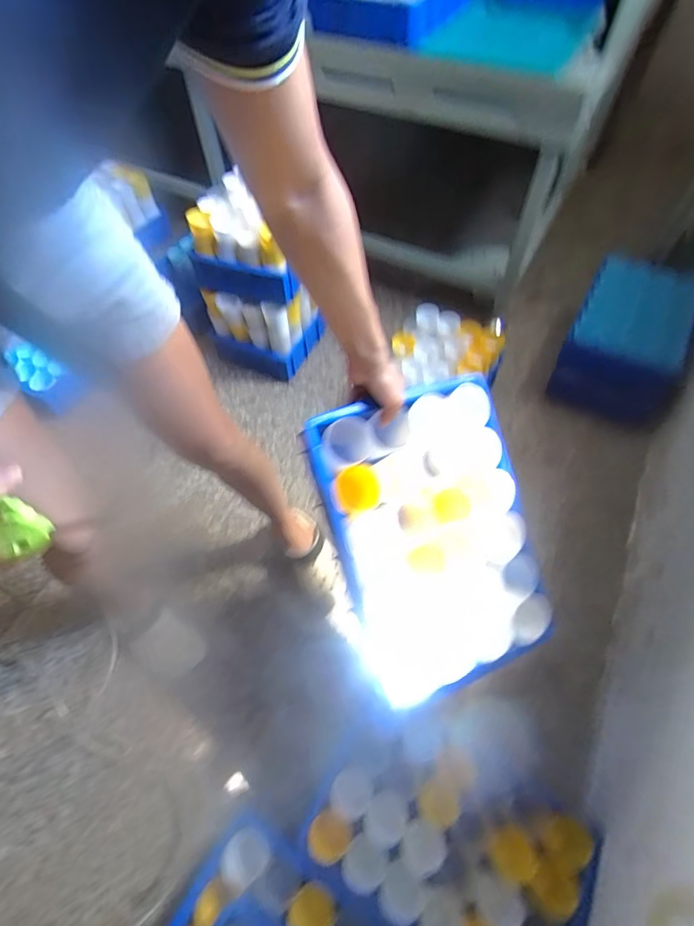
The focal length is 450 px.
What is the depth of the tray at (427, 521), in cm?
62.1
